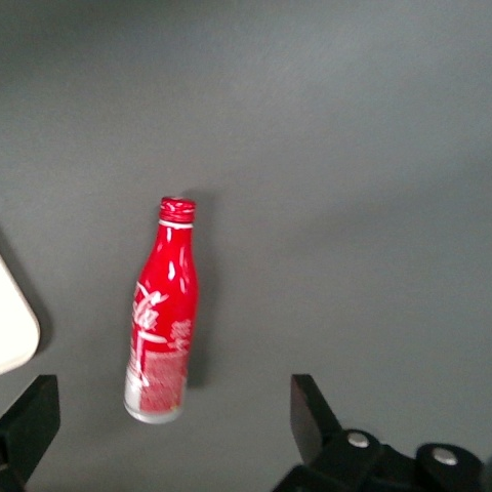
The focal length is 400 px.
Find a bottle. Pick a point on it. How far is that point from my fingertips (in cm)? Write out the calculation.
Where the fingertips would meet: pixel (170, 382), depth ≈ 15.5 cm
Bottle: pixel (166, 286), depth ≈ 29.9 cm
Ahead = object depth − fingertip depth = 29.9 − 15.5 = 14.4 cm
Right of the fingertips ≈ -1.2 cm
Down from the fingertips ≈ -2.3 cm
Total distance = √(ahead² + right² + down²) = √(14.4² + (-1.2)² + (-2.3)²) = 14.6 cm
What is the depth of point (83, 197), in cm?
33.7
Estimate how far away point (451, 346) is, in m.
0.363
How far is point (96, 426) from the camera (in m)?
0.381
